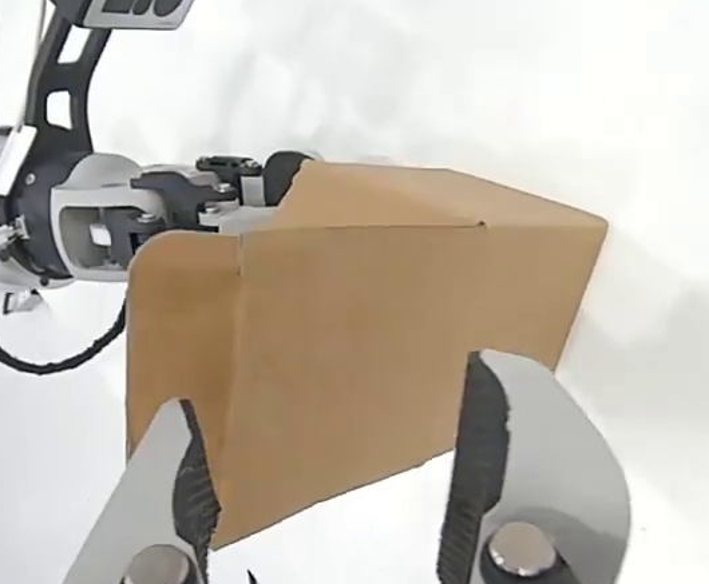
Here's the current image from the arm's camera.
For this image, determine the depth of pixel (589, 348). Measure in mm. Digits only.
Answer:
247
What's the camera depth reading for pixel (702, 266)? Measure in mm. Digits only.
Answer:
215
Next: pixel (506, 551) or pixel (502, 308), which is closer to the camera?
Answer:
pixel (506, 551)
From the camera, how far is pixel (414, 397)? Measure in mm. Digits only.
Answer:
190
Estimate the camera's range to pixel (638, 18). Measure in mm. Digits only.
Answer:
228
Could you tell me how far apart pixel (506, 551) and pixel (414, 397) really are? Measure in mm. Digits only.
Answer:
114
